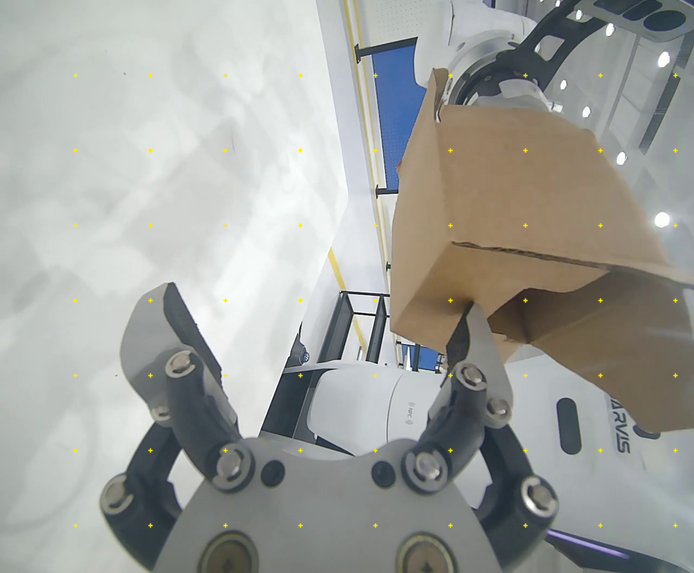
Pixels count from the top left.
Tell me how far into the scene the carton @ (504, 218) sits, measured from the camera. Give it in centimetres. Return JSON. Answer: {"result_cm": 8.6}
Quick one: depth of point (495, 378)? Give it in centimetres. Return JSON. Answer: {"result_cm": 8.5}
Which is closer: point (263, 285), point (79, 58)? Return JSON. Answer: {"result": "point (79, 58)"}
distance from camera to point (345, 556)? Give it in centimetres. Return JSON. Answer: {"result_cm": 4.3}
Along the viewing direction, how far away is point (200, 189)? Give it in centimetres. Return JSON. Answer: {"result_cm": 23.9}
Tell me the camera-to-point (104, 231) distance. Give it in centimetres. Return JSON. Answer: {"result_cm": 16.6}
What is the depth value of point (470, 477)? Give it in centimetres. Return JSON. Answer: {"result_cm": 37.0}
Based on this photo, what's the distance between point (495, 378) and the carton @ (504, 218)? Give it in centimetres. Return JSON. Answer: {"result_cm": 5.4}
